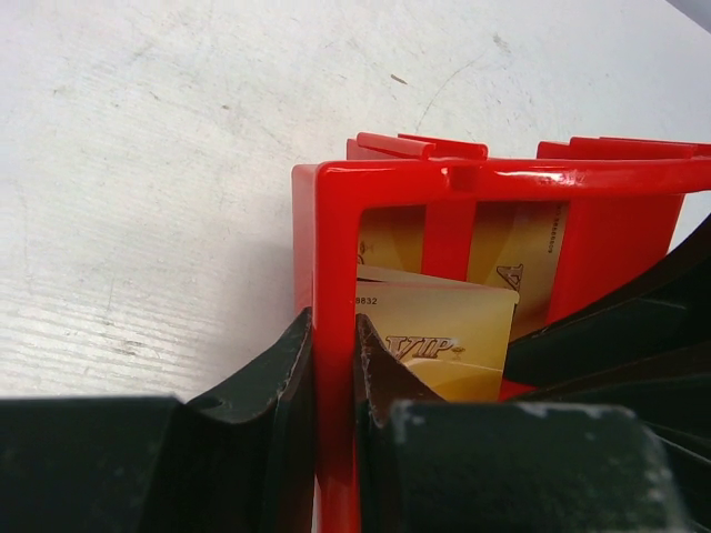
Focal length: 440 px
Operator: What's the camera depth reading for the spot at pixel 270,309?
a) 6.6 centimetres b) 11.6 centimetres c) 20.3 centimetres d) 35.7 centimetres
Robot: c
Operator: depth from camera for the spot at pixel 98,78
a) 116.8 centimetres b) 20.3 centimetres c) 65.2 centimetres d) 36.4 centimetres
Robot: b
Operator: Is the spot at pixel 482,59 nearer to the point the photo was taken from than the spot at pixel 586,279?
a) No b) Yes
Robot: a
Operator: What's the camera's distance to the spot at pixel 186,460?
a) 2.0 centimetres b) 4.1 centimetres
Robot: b
